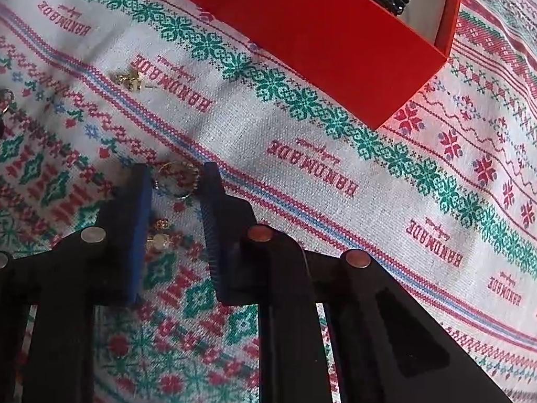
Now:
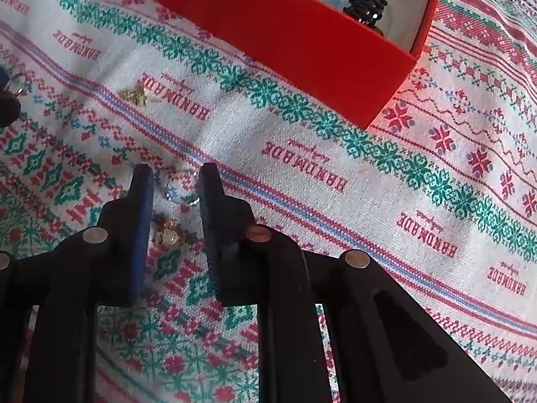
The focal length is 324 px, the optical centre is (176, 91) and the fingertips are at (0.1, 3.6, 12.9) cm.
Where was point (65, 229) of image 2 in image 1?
[48, 230]
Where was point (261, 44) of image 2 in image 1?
[271, 30]
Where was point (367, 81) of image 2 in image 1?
[388, 76]
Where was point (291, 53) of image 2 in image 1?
[305, 41]
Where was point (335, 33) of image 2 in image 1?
[360, 19]
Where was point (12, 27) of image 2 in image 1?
out of view
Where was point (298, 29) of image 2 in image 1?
[318, 14]
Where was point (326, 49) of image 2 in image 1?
[347, 39]
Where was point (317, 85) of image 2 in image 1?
[329, 79]
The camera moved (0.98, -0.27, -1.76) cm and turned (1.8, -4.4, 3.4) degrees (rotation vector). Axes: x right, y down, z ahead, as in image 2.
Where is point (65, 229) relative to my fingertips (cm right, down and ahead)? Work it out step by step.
In image 1: (48, 230)
Lens distortion: too large to triangulate
Depth by eye: about 12.5 cm
Right of the camera: about -4.8 cm
Down from the camera: about 5.9 cm
From the fingertips = (right, down, depth) - fingertips = (-4.8, 5.9, 12.5) - (0.1, 3.6, 12.9) = (-4.9, 2.3, -0.4) cm
Between the fingers? no
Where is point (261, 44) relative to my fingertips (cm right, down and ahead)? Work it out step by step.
In image 1: (271, 30)
Lens distortion: small
With the camera's turn undone = (271, 30) rotated by (-1.8, 4.4, -3.4) degrees = (294, 33)
Shift in x = 294 - 261 = 33 px
Pixels from centre = 294 - 176 = 118 px
Depth = (focal length * move right - pixels from centre * move ahead) / shift = (324 * 0.98 - 118 * (-1.76)) / 33 = (317.52 - (-207.68)) / 33 = 525.2 / 33 = 15.9 cm
Right of the camera: about 4.3 cm
Down from the camera: about -2.4 cm
From the fingertips = (right, down, depth) - fingertips = (4.3, -2.4, 15.9) - (0.1, 3.6, 12.9) = (4.2, -6.0, 3.0) cm
Between the fingers? no
